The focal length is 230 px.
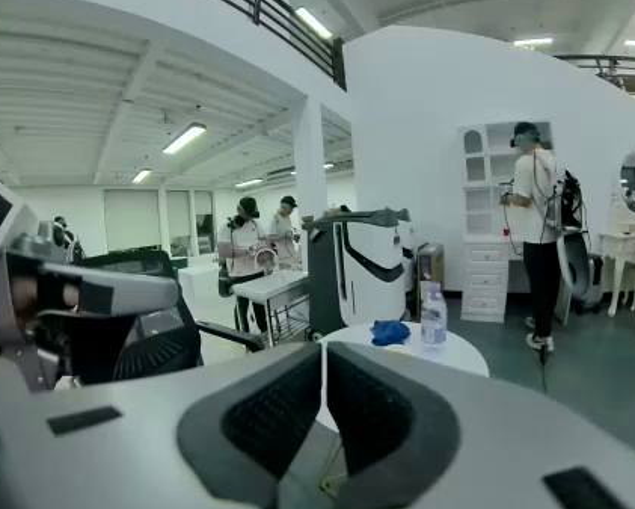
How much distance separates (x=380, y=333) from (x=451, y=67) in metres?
2.877

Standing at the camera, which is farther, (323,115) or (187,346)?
(323,115)

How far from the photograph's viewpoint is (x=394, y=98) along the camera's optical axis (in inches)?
89.68

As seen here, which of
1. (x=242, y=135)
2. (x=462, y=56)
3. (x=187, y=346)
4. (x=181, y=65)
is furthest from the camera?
(x=242, y=135)

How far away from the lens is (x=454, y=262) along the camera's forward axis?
2.240 metres

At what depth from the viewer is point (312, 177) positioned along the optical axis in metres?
2.090

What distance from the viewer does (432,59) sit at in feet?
6.238

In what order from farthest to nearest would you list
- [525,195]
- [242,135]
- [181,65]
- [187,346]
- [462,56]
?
[242,135]
[462,56]
[181,65]
[525,195]
[187,346]

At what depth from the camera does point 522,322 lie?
153.4cm

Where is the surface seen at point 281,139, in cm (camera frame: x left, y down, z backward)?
(64.1, -197.8, -361.9)

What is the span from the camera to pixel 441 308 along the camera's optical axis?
1.730ft

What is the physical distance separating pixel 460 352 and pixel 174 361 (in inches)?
37.81

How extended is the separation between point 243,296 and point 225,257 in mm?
399

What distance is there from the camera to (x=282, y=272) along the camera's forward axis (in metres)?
2.333

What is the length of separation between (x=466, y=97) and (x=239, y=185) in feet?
15.576

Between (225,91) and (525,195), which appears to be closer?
(525,195)

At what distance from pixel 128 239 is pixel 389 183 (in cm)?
557.5

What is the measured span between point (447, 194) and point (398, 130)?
36.86 inches

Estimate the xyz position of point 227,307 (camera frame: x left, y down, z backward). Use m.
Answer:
(1.439, 0.858, -3.499)

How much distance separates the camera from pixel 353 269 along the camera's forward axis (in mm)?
1498

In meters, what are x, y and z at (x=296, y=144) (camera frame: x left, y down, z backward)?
(0.221, -1.115, -2.141)

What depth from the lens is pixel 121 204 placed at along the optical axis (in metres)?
4.202

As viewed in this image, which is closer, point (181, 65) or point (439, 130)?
point (181, 65)
